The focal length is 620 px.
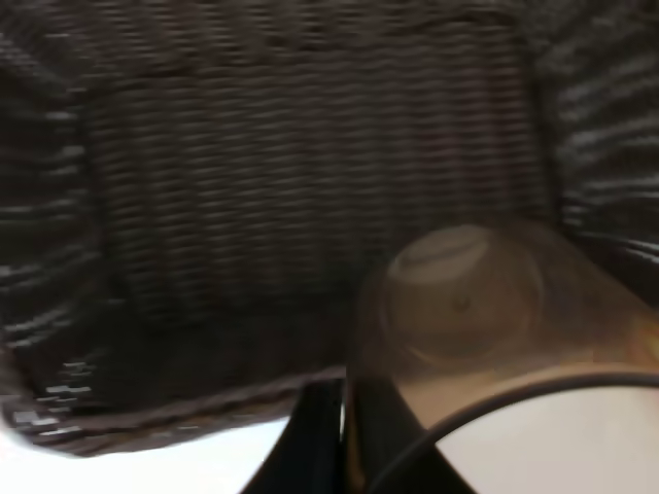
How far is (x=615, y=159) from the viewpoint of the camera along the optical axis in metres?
0.281

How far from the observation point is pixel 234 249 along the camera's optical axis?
0.312 metres

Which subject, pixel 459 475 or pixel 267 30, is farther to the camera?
pixel 267 30

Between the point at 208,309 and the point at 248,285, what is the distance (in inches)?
0.91

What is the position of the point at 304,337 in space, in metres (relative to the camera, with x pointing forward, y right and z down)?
(0.276, -0.014, 0.038)

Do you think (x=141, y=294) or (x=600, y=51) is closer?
(x=600, y=51)

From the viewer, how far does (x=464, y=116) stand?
313 millimetres

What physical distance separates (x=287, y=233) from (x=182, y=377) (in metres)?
0.092

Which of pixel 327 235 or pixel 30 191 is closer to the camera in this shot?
pixel 30 191

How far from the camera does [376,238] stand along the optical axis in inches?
12.41

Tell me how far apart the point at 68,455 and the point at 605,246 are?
0.243m

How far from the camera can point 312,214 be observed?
1.027ft

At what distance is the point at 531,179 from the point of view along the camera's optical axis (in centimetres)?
31.7

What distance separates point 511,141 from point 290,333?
0.146m

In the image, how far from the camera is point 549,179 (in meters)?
0.316

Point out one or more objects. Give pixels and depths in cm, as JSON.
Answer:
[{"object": "dark basket", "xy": [310, 154], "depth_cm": 31.1}]

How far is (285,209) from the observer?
312 millimetres

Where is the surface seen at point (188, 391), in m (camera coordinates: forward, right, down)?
(0.241, -0.056, 0.054)
